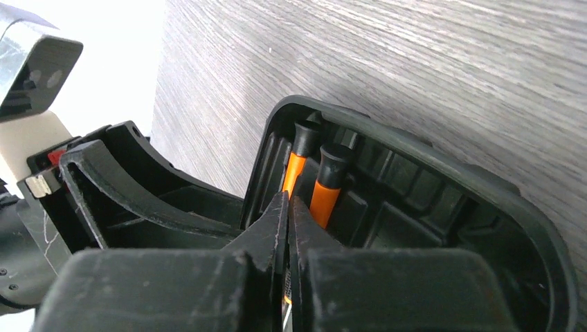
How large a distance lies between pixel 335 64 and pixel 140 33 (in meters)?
0.42

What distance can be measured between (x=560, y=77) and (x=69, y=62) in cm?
20.7

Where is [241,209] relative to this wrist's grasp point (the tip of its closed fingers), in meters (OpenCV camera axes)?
(-0.032, 0.011, 0.045)

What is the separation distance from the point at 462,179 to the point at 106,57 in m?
0.53

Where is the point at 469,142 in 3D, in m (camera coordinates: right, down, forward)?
(0.067, -0.010, 0.114)

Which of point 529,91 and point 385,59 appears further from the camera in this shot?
point 385,59

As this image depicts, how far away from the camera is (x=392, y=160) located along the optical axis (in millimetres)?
130

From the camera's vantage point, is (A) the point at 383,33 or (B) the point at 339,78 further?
(B) the point at 339,78

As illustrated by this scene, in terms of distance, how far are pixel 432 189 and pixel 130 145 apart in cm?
16.5

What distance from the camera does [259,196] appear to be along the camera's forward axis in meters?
0.18

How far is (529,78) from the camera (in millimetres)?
98

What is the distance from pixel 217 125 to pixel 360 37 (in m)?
0.18

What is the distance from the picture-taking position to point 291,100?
147 mm

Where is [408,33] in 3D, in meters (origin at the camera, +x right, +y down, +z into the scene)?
(0.050, -0.059, 0.131)

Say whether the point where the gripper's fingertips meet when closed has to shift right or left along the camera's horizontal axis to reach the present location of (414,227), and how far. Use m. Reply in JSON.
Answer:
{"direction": "right", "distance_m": 0.051}

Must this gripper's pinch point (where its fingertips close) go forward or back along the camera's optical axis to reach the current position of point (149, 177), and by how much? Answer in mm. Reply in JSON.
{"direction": "forward", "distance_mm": 32}

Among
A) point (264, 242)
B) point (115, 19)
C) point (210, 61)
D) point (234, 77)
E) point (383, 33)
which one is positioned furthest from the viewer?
point (115, 19)

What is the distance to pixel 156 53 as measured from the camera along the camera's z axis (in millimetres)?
460

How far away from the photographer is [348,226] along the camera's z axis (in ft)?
0.44

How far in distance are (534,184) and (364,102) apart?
0.261 ft

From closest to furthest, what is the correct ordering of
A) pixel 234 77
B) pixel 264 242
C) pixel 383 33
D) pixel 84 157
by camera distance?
pixel 264 242 < pixel 84 157 < pixel 383 33 < pixel 234 77

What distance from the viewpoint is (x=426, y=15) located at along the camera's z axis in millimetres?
124

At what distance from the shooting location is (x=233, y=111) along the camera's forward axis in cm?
26.7

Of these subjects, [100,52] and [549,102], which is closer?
[549,102]

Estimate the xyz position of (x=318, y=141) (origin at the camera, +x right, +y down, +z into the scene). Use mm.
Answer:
(11, -12, 145)

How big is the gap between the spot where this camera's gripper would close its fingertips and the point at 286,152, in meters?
0.03

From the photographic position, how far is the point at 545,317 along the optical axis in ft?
0.29
